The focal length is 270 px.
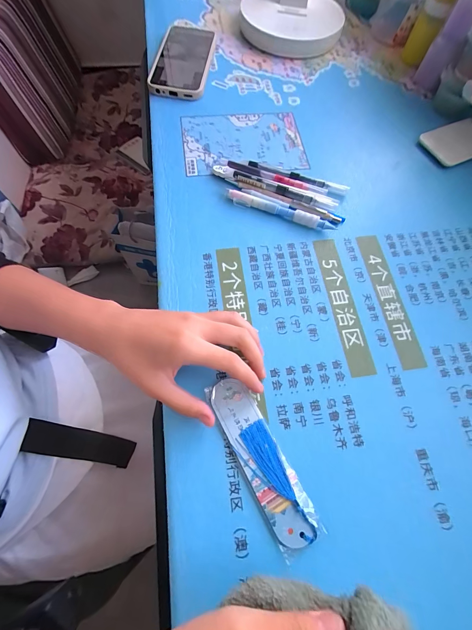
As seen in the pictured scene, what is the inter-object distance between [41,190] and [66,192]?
0.08m

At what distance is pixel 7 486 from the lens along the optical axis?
0.916ft

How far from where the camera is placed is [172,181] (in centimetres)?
34.1

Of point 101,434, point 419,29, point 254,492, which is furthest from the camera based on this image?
point 419,29

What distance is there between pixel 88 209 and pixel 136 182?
226 millimetres

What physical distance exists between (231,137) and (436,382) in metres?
0.39

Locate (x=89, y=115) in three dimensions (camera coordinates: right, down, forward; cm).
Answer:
(-68.7, -93.4, 128.1)

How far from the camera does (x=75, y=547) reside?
33.4 cm

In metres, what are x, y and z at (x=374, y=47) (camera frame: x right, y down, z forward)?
(0.247, -0.478, 0.489)

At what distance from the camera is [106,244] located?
41.96 inches

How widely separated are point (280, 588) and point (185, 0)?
31.80 inches

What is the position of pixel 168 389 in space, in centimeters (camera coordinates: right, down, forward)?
(-5.4, 5.9, 21.9)

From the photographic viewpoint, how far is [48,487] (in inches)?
11.91

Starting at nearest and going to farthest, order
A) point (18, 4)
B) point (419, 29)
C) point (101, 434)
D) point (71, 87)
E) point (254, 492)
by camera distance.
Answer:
point (254, 492) → point (101, 434) → point (419, 29) → point (18, 4) → point (71, 87)

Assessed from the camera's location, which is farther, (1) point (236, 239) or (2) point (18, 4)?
(2) point (18, 4)

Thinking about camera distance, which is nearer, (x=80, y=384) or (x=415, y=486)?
(x=415, y=486)

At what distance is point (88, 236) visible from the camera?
106.6 centimetres

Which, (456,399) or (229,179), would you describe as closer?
(456,399)

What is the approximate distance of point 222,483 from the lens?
22.5 centimetres

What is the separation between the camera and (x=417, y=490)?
229 mm

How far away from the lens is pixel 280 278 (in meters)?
0.30

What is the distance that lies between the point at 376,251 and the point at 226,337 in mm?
215

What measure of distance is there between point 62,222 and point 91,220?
106mm
